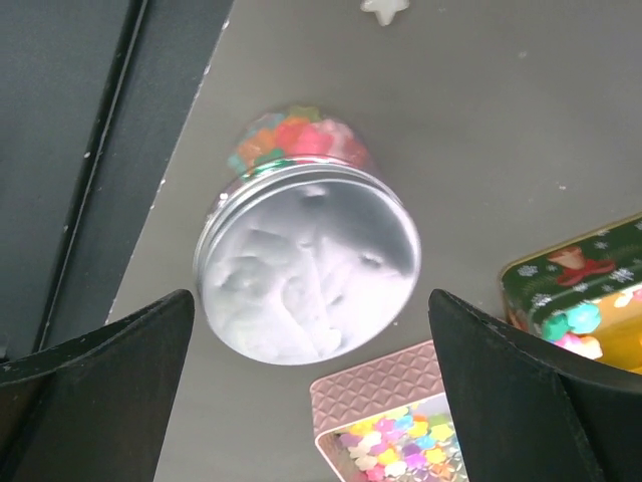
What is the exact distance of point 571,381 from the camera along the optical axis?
0.068 meters

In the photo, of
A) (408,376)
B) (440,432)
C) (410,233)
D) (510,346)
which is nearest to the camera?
(510,346)

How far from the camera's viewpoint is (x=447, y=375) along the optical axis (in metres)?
0.128

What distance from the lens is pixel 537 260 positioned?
27.5cm

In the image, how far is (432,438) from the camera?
37.5cm

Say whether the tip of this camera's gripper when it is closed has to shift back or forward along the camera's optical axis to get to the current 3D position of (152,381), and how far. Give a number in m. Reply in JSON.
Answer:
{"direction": "back", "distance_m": 0.038}

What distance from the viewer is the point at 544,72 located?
215mm

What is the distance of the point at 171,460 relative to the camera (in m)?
0.378

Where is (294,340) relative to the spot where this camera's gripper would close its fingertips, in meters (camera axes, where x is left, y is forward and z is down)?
(0.007, 0.004, 0.017)

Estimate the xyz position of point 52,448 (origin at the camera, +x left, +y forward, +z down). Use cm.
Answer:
(4.8, 7.0, 3.7)

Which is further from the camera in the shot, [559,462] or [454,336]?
[454,336]

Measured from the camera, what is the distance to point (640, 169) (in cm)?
25.1

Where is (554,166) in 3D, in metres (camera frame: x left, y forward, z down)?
(-0.147, 0.245, -0.049)

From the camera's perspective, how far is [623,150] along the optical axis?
24.3 centimetres

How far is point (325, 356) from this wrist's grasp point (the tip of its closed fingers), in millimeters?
29

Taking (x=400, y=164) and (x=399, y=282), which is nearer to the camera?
(x=399, y=282)

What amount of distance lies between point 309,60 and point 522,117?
0.128 metres

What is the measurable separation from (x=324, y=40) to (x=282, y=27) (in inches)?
0.86

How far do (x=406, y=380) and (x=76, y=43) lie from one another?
290mm

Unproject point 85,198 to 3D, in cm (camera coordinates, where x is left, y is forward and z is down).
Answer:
(14.8, 24.5, -2.9)

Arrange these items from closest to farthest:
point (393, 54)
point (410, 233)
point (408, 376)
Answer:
1. point (410, 233)
2. point (393, 54)
3. point (408, 376)

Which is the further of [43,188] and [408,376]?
[408,376]

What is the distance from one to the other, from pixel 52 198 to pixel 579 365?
264 mm

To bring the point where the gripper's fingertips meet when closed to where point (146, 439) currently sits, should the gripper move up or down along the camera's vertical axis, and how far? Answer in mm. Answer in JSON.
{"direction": "down", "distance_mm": 34}

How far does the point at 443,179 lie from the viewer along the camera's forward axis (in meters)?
0.244

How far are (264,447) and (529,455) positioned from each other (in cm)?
34.8

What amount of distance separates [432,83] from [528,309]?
0.506 feet
